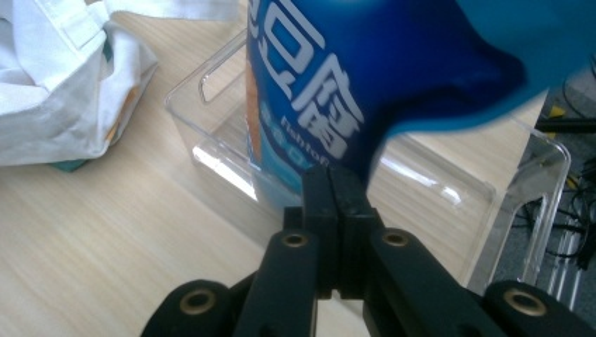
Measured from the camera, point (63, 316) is 21.1 cm away.
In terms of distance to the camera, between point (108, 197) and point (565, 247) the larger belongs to point (565, 247).
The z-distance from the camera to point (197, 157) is 27.2 cm.
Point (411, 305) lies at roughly 5.2 cm from the camera.
